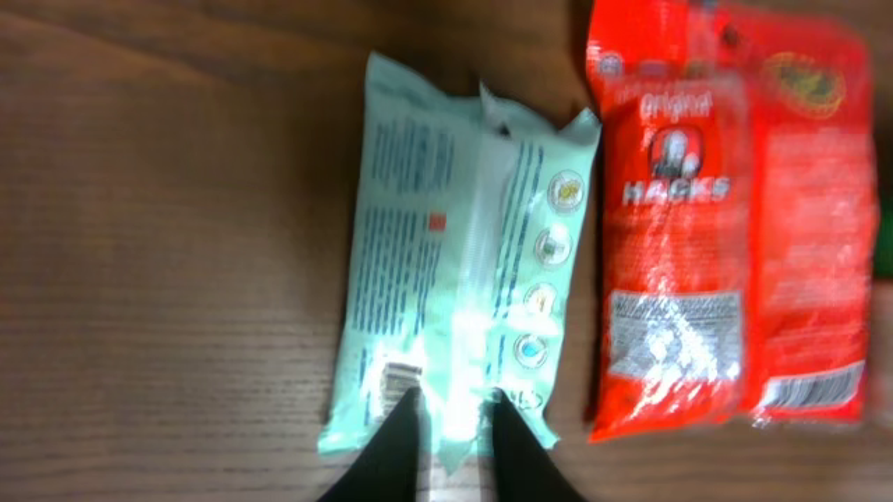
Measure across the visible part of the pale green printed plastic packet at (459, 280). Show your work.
Real size ~ 12.6 cm
Endpoints: (437, 452), (484, 89)
Size in the image = sqrt((484 - 437)**2 + (452 - 89)**2) = 366 px
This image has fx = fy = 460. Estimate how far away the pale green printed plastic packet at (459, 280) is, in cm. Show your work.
Distance from the camera = focal length * real size / size in the image = 460 * 12.6 / 366 = 15.8 cm
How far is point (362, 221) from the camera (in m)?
0.146
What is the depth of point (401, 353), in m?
0.147
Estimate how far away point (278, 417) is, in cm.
16.3
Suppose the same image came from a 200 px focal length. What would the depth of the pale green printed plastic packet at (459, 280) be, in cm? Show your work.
Distance from the camera = focal length * real size / size in the image = 200 * 12.6 / 366 = 6.9 cm
